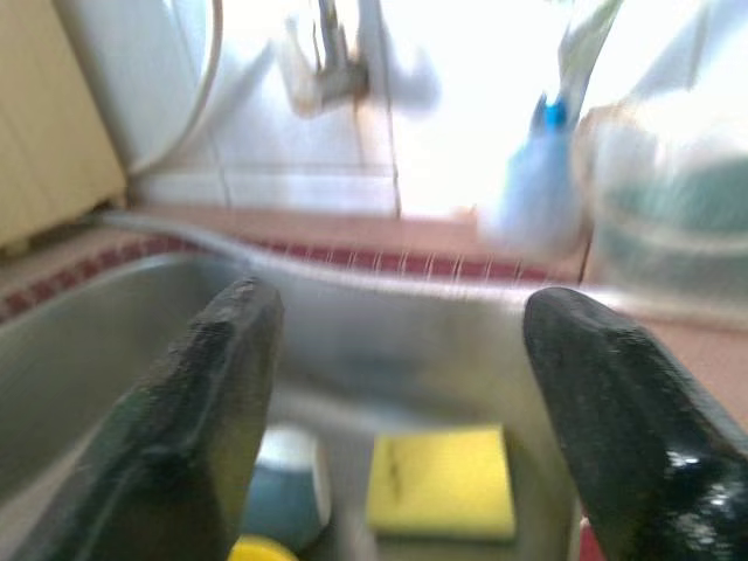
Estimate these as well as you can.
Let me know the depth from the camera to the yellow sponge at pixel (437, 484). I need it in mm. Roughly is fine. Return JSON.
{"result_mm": 310}
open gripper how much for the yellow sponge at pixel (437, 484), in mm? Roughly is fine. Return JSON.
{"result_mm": 66}
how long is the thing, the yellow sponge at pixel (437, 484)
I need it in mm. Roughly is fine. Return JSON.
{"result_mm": 94}
